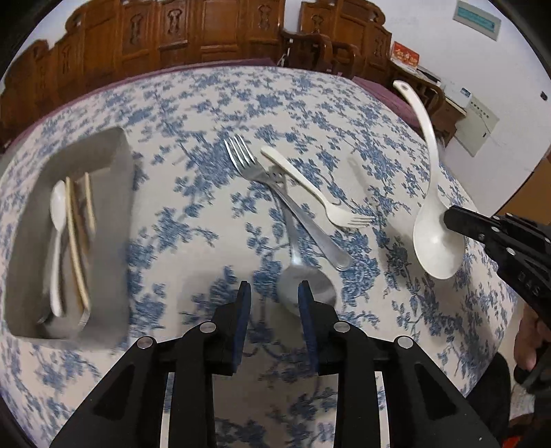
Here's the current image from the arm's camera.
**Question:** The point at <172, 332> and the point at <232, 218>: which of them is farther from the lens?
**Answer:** the point at <232, 218>

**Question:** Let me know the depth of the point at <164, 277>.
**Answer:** ~5.7 inches

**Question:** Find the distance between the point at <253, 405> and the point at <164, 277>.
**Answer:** ~4.5 inches

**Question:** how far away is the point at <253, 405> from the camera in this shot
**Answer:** ~4.2 inches

